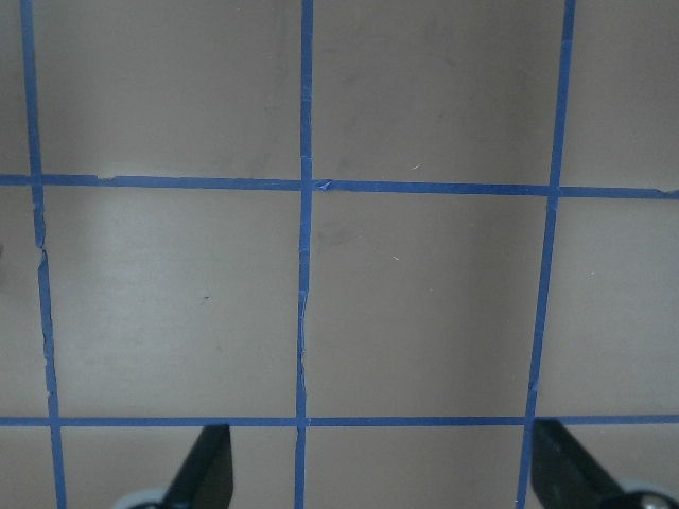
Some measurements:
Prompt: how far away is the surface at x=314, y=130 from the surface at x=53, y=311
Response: About 11.8 in

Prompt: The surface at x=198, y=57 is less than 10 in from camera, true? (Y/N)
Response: N

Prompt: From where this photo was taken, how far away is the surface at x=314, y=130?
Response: About 17.7 in

